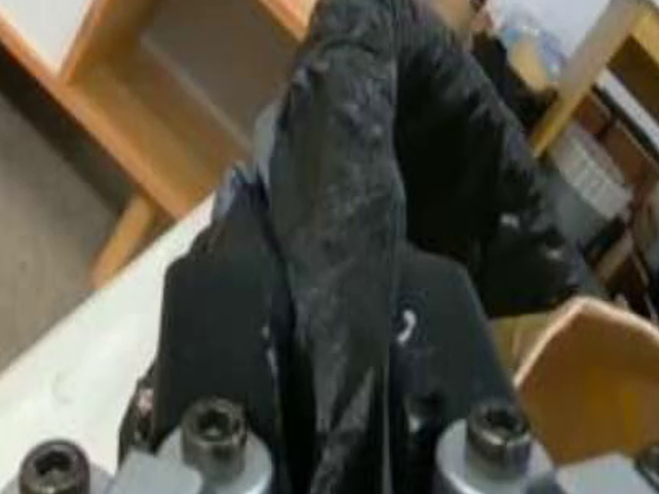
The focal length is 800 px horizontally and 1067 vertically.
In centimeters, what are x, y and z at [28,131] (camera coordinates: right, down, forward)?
(-45.1, -13.1, 115.3)

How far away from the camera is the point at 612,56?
117.06 inches

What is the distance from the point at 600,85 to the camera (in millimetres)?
3837

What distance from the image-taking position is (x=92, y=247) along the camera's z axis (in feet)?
3.59

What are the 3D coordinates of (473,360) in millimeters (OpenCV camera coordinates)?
(19, 11, 108)

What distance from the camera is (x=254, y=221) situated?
129 millimetres

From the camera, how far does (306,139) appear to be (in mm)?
132

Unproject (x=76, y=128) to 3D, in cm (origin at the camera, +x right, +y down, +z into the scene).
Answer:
(-41.2, -14.6, 125.9)

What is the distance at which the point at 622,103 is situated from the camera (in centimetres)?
392.0

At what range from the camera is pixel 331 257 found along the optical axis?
0.12 m

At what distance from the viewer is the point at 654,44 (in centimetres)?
292.5

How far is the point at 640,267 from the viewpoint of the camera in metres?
3.72
